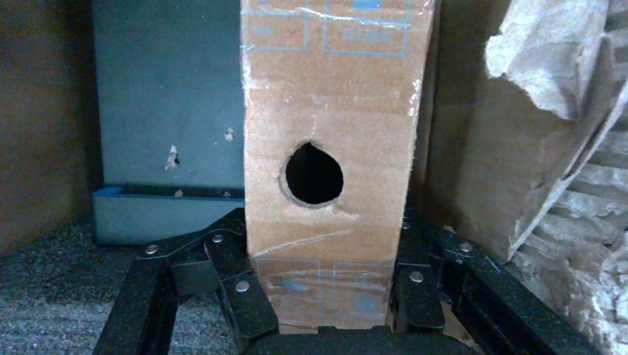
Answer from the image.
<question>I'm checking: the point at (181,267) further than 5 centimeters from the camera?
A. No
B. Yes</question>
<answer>B</answer>
